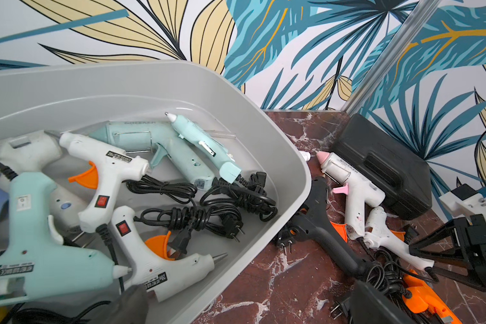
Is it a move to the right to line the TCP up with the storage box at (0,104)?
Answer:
no
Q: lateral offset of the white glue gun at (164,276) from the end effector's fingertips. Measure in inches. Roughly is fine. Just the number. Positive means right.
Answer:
-4
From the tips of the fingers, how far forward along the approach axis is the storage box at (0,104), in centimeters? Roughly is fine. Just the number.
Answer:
20
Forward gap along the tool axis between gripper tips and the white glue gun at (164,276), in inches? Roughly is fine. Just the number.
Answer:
4
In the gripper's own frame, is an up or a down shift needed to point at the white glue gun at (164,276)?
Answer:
down
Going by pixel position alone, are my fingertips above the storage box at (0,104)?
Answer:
no
